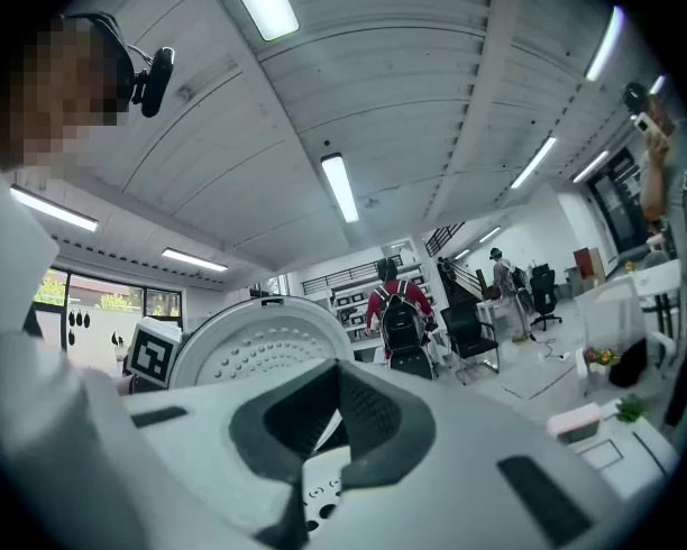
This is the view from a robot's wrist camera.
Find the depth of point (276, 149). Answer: 139.4 centimeters
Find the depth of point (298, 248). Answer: 350.8 centimeters
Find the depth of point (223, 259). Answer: 308.5 centimeters
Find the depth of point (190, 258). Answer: 205.6 centimeters
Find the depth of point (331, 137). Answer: 143.3 centimeters
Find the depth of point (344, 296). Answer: 328.5 centimeters
